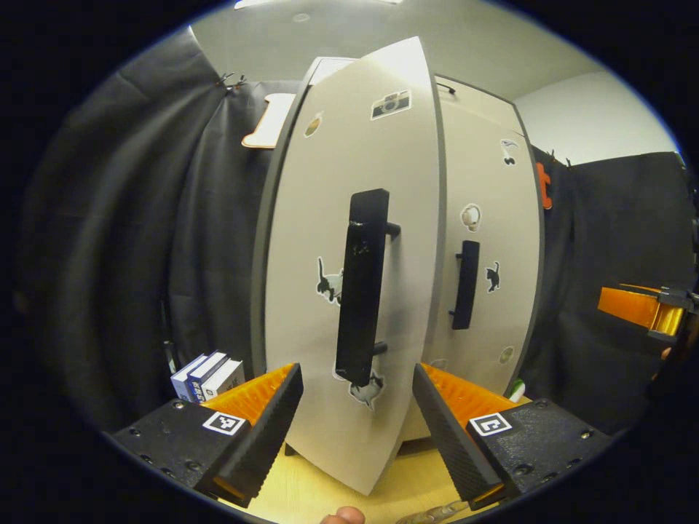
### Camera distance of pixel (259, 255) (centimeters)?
About 30.9 centimeters

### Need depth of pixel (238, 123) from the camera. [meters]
About 0.625 meters

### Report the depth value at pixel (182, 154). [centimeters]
About 49.7 centimeters

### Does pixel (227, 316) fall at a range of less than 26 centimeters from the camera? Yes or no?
No

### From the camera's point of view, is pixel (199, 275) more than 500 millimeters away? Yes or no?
Yes

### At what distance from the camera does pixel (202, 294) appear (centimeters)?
About 62.2 centimeters

